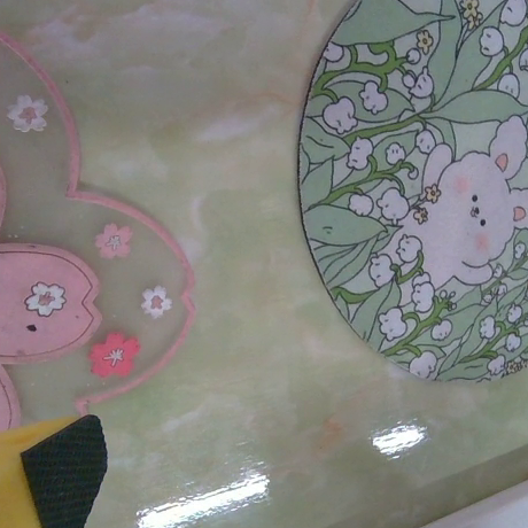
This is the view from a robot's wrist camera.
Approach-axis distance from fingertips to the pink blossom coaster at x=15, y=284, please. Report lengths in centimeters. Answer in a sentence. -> Measured along the approach axis, the fingertips are short of the pink blossom coaster at x=15, y=284 by 4.2 cm.
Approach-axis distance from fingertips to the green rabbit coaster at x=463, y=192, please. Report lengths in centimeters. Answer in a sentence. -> Measured along the approach axis, the fingertips are short of the green rabbit coaster at x=463, y=192 by 11.0 cm.
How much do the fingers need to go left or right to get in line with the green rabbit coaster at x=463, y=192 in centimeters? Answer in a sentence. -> With respect to the gripper tips, the lateral displacement of the green rabbit coaster at x=463, y=192 is 5.8 cm right.
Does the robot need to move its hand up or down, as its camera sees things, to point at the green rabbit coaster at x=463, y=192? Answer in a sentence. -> The gripper, to aim squarely at the green rabbit coaster at x=463, y=192, must move in the image up.
